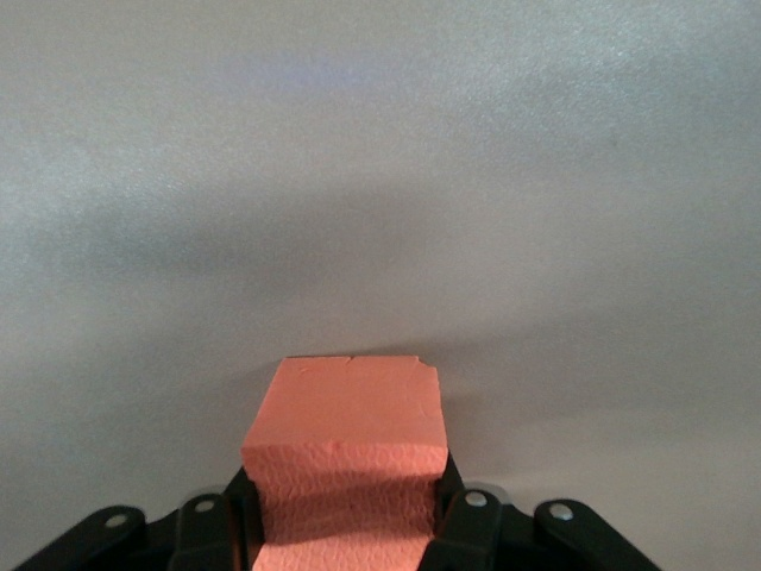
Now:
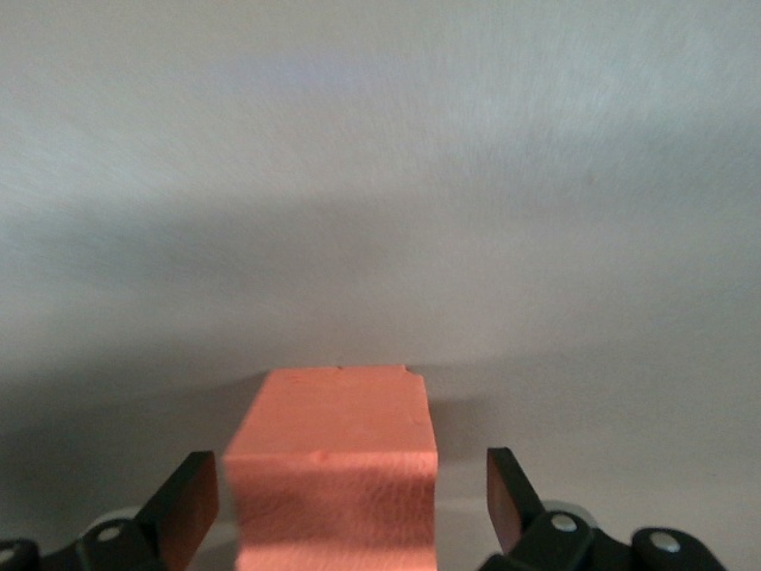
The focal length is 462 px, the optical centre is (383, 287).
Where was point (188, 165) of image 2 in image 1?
[194, 172]
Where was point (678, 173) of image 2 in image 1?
[712, 122]
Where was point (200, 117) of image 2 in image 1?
[200, 121]
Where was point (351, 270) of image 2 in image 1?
[369, 262]
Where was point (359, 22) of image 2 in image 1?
[352, 1]
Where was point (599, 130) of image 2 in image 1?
[621, 86]
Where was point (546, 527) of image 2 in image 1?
on the gripper
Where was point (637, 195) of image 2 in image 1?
[668, 152]
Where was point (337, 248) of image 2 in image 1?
[352, 240]
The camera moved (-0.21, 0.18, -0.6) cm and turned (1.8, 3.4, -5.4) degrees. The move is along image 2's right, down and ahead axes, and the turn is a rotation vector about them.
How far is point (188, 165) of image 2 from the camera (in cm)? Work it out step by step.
Match in image 1: (194, 172)
Lens distortion: small
Corrected for the turn = (194, 172) rotated by (-1.8, -3.4, 5.4) degrees = (174, 166)
Parallax in x = 174 - 188 = -14 px
Pixels from centre = 174 - 383 = -209 px
Depth = (focal length · move right - pixels from centre · move ahead) / parallax = (462 · (-0.21) - (-209) · (-0.6)) / (-14) = (-97.02 - 125.4) / (-14) = -222.42 / (-14) = 15.9 cm
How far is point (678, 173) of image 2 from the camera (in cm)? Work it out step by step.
Match in image 1: (712, 122)
Lens distortion: small
Corrected for the turn = (712, 122) rotated by (-1.8, -3.4, 5.4) degrees = (682, 173)
Parallax in x = 682 - 678 = 4 px, too small to triangulate
Depth ≈ 16.6 cm
